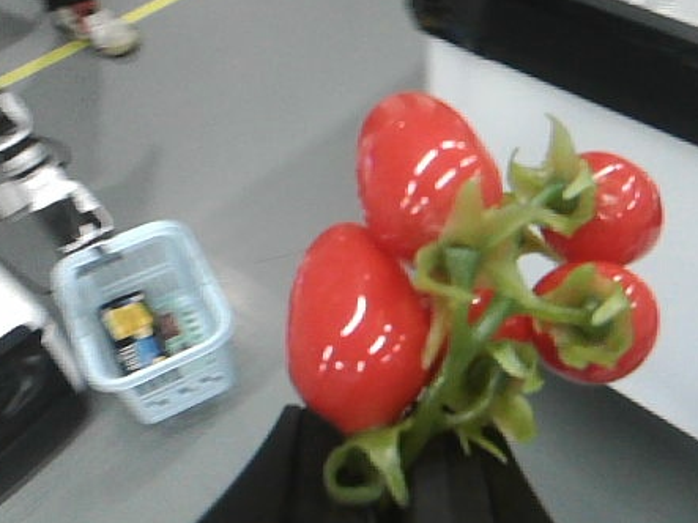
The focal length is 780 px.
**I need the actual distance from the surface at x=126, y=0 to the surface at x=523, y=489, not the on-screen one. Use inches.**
110.4 inches.

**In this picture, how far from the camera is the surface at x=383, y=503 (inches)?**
3.9 inches.

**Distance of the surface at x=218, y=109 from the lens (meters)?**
2.168 meters.

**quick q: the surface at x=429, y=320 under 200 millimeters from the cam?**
Yes.

